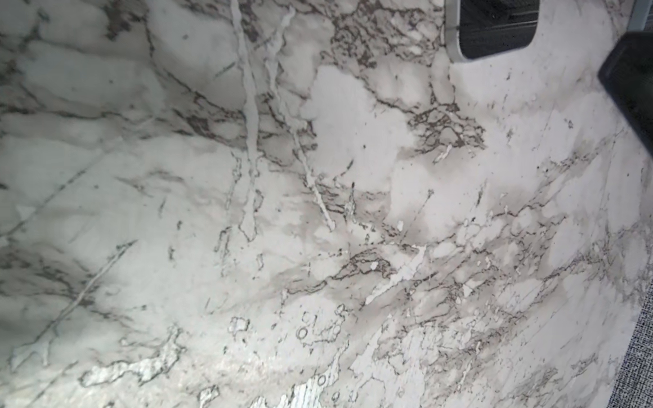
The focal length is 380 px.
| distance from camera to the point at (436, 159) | 20.2 cm. |
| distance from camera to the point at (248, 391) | 15.2 cm. |
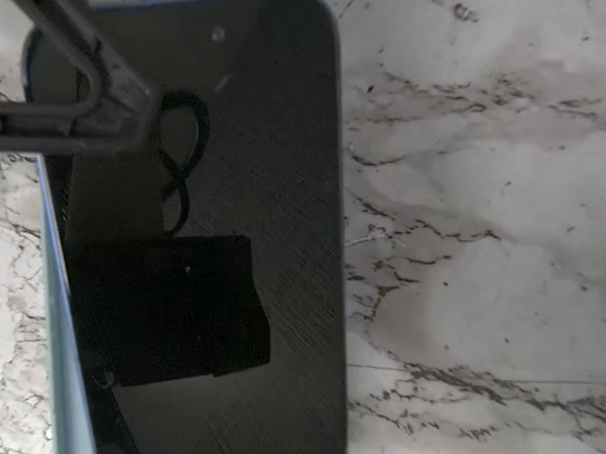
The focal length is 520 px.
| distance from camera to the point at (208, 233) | 12.4 cm. |
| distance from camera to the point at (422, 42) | 20.8 cm. |
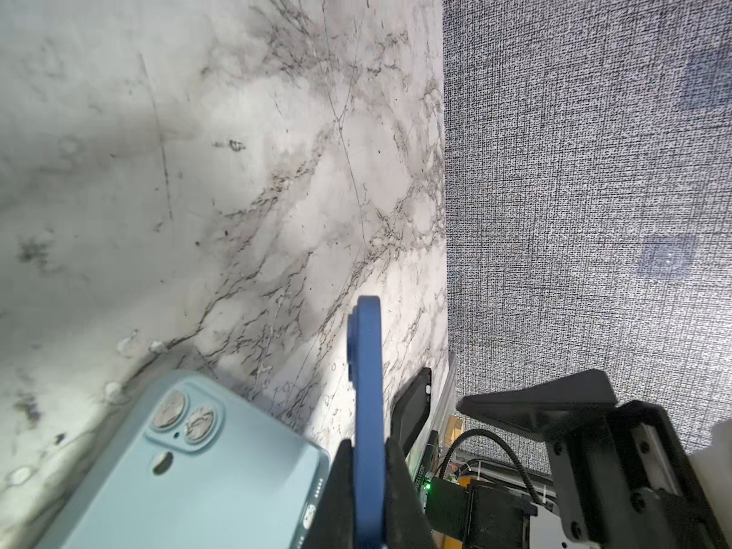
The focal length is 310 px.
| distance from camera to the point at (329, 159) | 21.7 cm. |
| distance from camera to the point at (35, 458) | 8.7 cm. |
